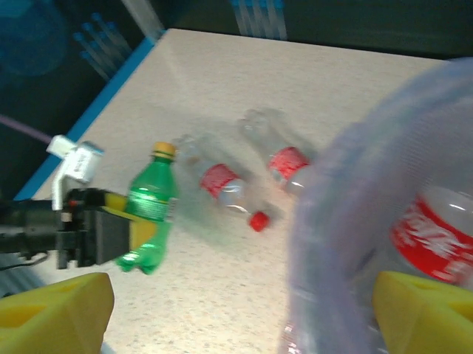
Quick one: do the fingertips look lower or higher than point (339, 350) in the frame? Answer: Higher
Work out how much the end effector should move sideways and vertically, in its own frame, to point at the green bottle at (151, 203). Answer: Left: 103 mm, down: 102 mm
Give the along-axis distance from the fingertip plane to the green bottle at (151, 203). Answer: Approx. 224 mm
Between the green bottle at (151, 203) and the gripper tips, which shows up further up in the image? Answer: The green bottle at (151, 203)
